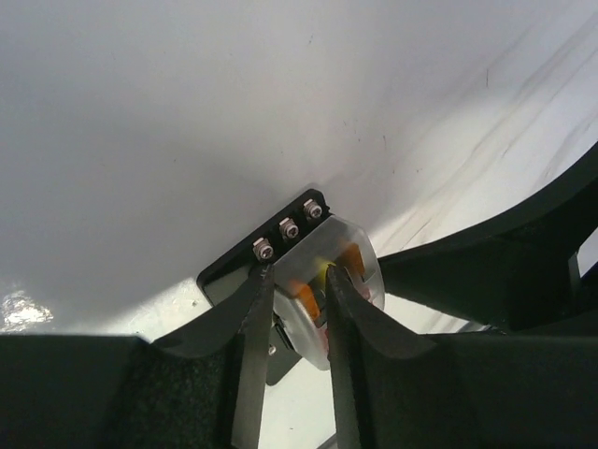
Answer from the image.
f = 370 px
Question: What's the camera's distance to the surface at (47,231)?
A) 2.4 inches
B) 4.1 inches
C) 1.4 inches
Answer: B) 4.1 inches

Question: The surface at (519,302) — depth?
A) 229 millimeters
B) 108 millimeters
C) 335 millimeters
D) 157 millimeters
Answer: D) 157 millimeters

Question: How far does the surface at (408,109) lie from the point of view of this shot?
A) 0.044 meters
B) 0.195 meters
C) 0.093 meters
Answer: B) 0.195 meters

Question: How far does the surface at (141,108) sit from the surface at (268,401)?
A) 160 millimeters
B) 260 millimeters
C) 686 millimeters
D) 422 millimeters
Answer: A) 160 millimeters

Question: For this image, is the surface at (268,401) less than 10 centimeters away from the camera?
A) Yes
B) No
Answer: B) No

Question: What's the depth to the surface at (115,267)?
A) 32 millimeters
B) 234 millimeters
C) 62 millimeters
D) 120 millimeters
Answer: D) 120 millimeters

